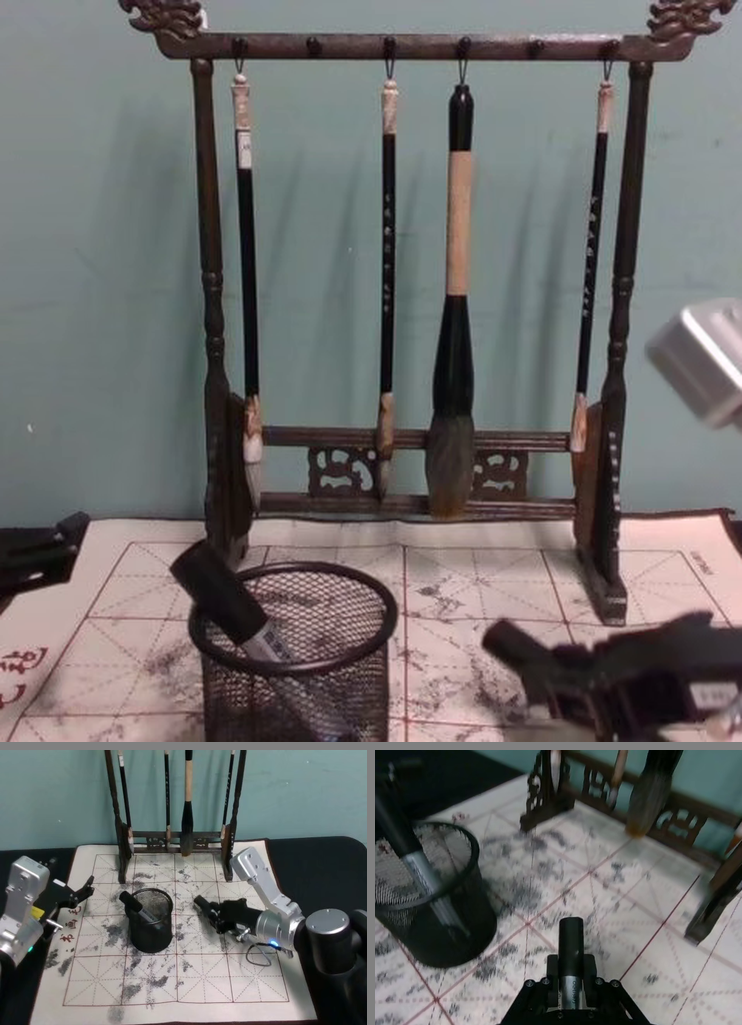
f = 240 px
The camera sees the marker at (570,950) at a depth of 0.160 metres.
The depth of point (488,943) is 0.219 metres.
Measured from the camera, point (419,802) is 0.380 metres away.
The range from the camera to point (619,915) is 0.244 metres.
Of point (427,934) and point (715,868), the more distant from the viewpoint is point (715,868).
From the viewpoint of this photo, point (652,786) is 0.192 metres away.
